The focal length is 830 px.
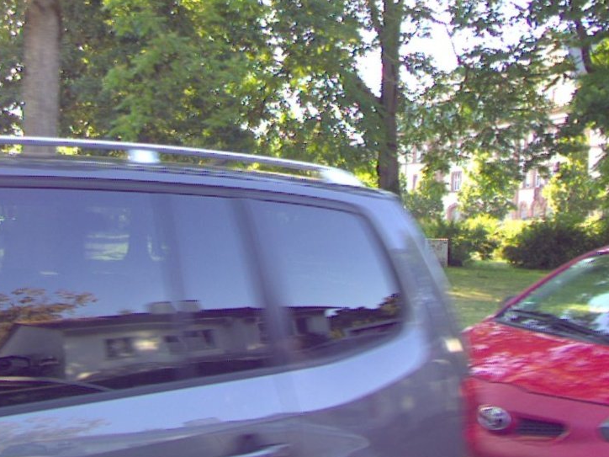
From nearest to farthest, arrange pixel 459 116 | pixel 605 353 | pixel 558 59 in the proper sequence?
pixel 605 353, pixel 558 59, pixel 459 116

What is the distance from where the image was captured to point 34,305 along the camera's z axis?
104 inches

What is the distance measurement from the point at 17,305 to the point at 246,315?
104 cm

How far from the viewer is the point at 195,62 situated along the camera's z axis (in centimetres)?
1561

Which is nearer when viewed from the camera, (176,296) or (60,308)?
(176,296)

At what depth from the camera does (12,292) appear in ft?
9.07

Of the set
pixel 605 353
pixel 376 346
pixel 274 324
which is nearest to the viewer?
pixel 274 324

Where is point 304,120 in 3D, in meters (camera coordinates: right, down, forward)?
(-0.08, -2.53, 20.68)

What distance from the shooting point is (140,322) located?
2146mm

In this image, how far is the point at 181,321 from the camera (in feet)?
7.21

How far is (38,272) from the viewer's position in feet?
9.99

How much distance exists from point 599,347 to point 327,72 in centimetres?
1795

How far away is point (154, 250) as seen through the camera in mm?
2063

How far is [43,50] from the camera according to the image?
952cm

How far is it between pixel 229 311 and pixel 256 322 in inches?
5.1

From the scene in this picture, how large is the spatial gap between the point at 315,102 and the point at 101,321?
62.4 ft

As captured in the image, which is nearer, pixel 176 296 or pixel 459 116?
pixel 176 296

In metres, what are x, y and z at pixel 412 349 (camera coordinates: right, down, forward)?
(0.30, 0.33, 2.47)

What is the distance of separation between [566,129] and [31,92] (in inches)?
414

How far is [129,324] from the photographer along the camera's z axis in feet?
6.91

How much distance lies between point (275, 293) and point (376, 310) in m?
0.36

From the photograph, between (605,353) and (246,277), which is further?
(605,353)

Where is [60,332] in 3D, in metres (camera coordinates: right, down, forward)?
(-0.71, 0.29, 2.34)
